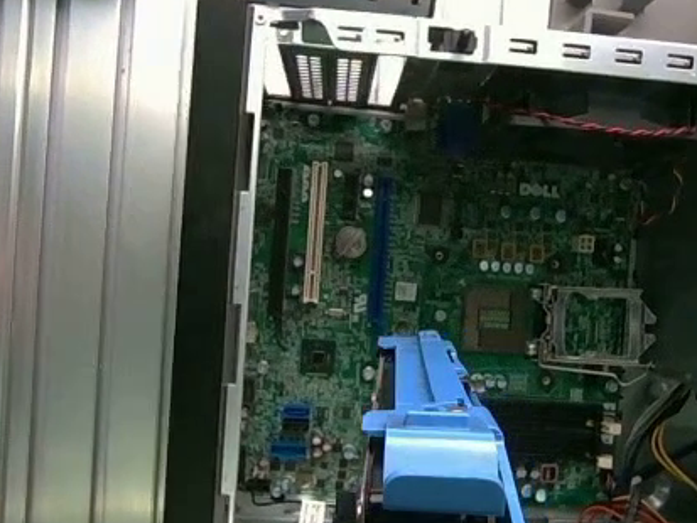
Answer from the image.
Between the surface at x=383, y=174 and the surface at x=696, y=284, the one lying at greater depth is the surface at x=383, y=174.
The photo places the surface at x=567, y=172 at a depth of 41.8 centimetres.
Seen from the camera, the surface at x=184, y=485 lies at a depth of 26.0 centimetres.
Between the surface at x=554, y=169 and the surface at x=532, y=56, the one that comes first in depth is the surface at x=532, y=56.
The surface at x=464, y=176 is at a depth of 41.8 centimetres.
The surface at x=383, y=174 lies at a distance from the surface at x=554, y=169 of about 10.9 centimetres.
